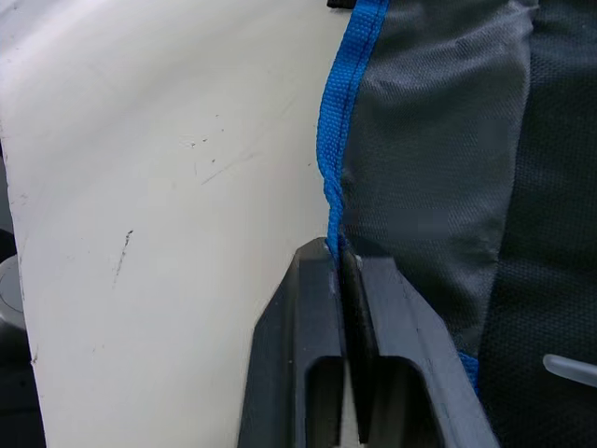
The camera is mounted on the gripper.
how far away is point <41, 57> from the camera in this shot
roughly 8.6 inches
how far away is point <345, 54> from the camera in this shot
roughly 4.7 inches
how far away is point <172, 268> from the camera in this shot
roughly 5.4 inches
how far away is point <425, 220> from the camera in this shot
roughly 3.9 inches
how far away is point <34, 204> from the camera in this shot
roughly 6.8 inches
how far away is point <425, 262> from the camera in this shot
roughly 3.8 inches
